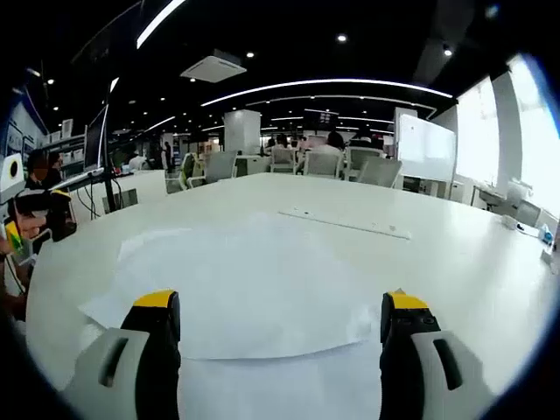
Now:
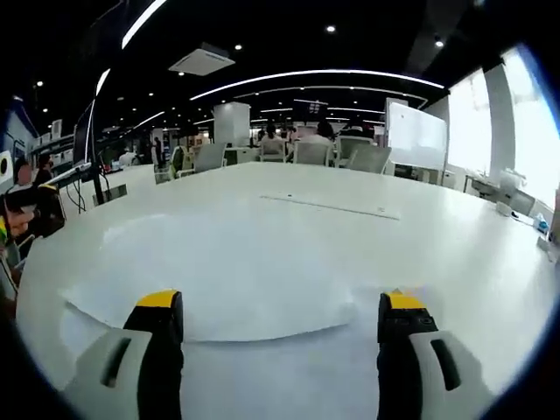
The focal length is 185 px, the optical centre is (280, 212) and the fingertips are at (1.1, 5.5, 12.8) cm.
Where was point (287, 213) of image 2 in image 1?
[299, 230]
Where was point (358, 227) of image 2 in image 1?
[369, 245]
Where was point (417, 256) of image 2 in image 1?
[425, 275]
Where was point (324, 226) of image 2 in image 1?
[338, 245]
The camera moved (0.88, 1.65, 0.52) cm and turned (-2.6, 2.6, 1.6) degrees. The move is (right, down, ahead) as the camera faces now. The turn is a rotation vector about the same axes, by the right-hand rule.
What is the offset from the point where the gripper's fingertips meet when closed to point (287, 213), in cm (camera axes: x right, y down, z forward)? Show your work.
Match in image 1: (299, 230)
Lens distortion: small
Without the rotation = (299, 230) rotated by (2.6, -2.6, -1.6) degrees = (291, 221)
Shift in y = 221 - 213 = 8 px, too small to triangulate
Depth ≈ 32.4 cm
Right of the camera = (x - centre x) * depth / focal length = (287 - 280) * 32.4 / 185 = 1.2 cm
Down from the camera = (y - centre y) * depth / focal length = (213 - 212) * 32.4 / 185 = 0.2 cm
From the fingertips = (right, down, depth) - fingertips = (1.2, 0.2, 32.4) - (1.1, 5.5, 12.8) = (0.1, -5.3, 19.6) cm
Between the fingers? no
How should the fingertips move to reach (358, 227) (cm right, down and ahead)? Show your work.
Match in image 1: (369, 245)
Lens distortion: small
Without the rotation = (369, 245) rotated by (2.6, -2.6, -1.6) degrees = (359, 234)
Shift in y = 234 - 227 = 7 px, too small to triangulate
Depth ≈ 27.2 cm
Right of the camera ≈ 12.3 cm
Down from the camera ≈ 2.3 cm
From the fingertips = (right, down, depth) - fingertips = (12.3, 2.3, 27.2) - (1.1, 5.5, 12.8) = (11.2, -3.2, 14.4) cm
Between the fingers? no
